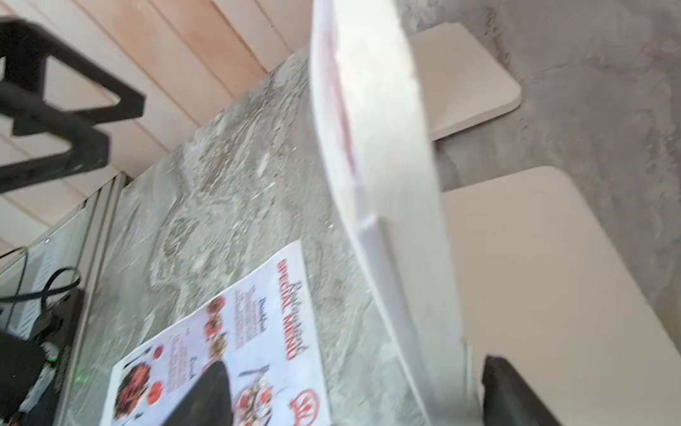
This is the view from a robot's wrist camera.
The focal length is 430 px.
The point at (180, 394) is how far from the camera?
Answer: 35.6 centimetres
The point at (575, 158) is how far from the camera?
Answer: 26.3 centimetres
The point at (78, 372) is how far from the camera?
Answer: 45.0 centimetres
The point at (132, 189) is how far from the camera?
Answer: 63.3 centimetres
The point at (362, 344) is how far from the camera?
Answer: 28.7 centimetres
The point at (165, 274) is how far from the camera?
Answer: 46.2 centimetres
